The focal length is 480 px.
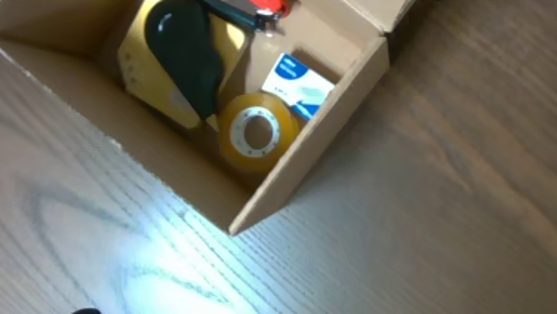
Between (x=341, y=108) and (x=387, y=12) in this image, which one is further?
(x=341, y=108)

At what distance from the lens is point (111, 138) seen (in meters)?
0.278

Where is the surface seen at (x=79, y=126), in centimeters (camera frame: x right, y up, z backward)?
(-15.4, 2.3, -39.6)

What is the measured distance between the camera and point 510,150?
0.314 metres

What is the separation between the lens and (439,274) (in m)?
0.329

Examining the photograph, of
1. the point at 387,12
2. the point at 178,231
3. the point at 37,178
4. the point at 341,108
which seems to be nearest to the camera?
the point at 387,12

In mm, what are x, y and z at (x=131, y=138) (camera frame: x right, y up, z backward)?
(-87, 11, -299)

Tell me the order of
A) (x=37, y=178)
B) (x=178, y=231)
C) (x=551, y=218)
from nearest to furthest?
1. (x=551, y=218)
2. (x=178, y=231)
3. (x=37, y=178)

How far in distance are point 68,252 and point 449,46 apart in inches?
13.12

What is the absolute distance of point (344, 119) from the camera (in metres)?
0.321

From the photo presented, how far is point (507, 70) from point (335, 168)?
0.448ft

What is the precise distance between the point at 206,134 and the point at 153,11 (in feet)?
0.300

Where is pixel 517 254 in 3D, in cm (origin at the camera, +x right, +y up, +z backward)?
(16.6, -6.7, -31.5)

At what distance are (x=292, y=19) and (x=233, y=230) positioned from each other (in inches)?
6.51

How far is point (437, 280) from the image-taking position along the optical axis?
1.081ft

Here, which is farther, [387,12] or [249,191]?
[249,191]

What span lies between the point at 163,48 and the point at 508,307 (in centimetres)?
30.1

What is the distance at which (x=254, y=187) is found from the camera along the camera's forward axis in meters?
0.354

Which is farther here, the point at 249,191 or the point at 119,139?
the point at 249,191

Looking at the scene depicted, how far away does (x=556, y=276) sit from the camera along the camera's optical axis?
12.15 inches

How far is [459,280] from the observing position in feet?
1.068

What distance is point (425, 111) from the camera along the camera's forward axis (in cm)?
32.8

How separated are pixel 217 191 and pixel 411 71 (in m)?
0.156
